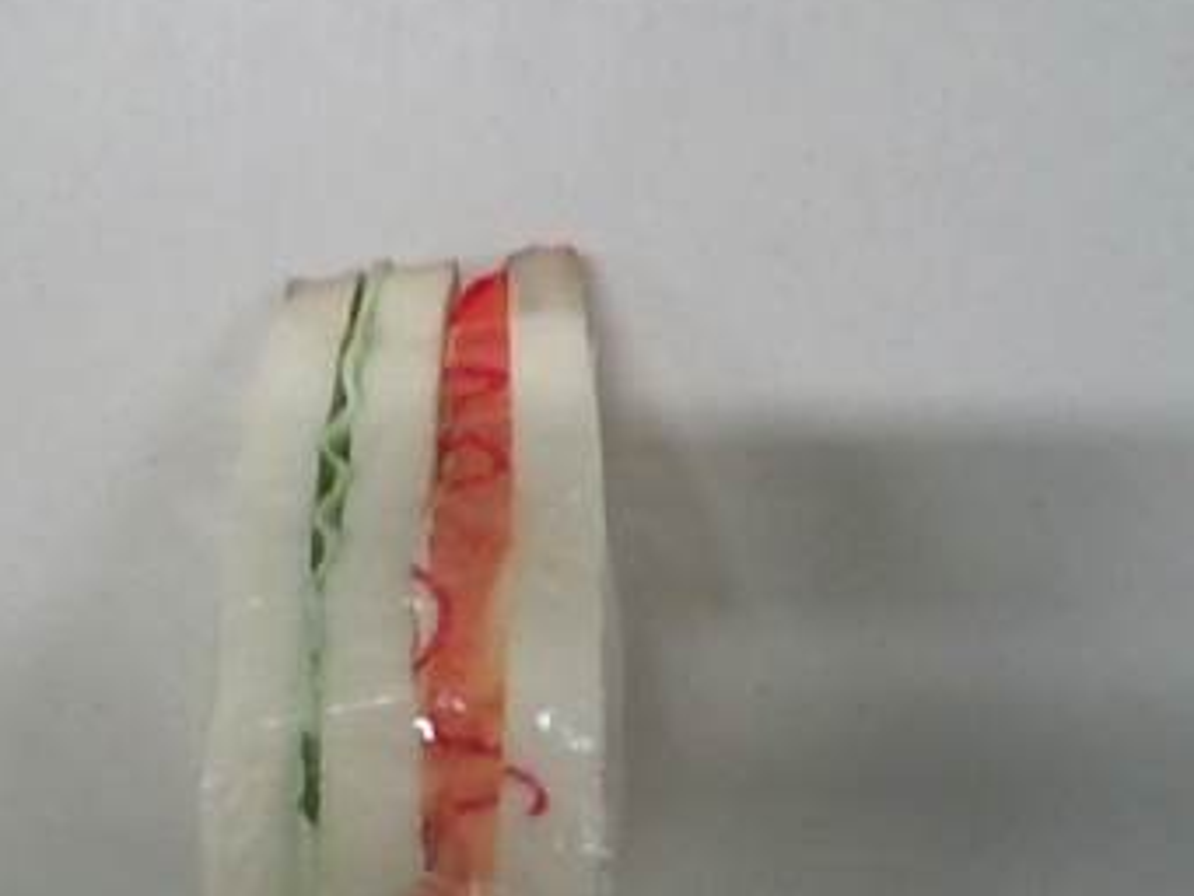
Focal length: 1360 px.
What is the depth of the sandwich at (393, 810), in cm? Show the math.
Real span ~ 5.0 cm
Edge pixels: (197, 810), (614, 810)
Apparent span = 614 - 197 = 417 px
Distance = focal length * real span / apparent span = 1360 * 5.0 / 417 = 16.3 cm
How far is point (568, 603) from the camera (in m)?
0.177
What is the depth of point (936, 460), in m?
0.214
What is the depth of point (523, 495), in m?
0.186
